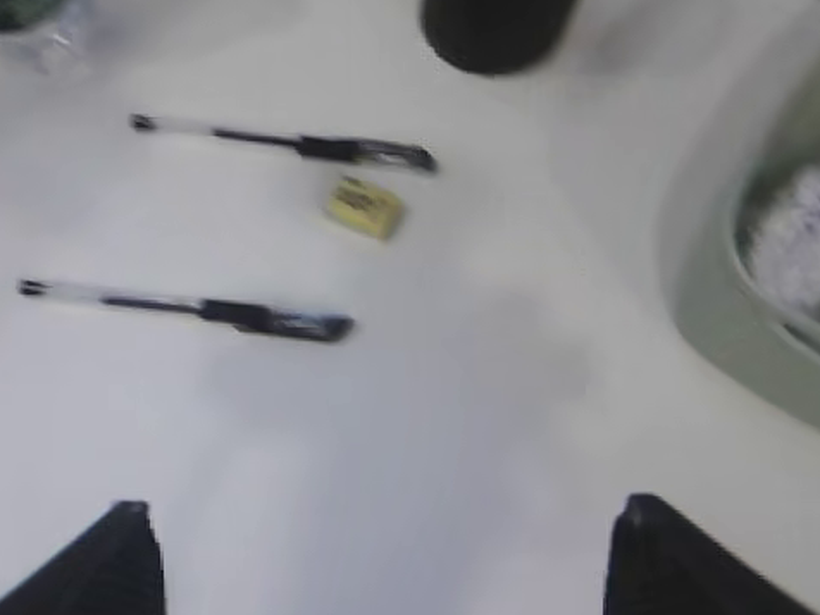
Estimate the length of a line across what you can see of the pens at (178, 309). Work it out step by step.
Physical span ~ 15.5 cm
Endpoints: (17, 289), (350, 331)
Apparent span = sqrt((350 - 17)**2 + (331 - 289)**2) = 336 px
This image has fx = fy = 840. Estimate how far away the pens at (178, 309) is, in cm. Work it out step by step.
Distance = focal length * physical span / apparent span = 840 * 15.5 / 336 = 38.8 cm
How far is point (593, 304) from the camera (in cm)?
39.9
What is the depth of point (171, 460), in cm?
37.0
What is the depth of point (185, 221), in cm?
41.0
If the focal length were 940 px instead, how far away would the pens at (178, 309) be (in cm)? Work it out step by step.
Distance = focal length * physical span / apparent span = 940 * 15.5 / 336 = 43.4 cm
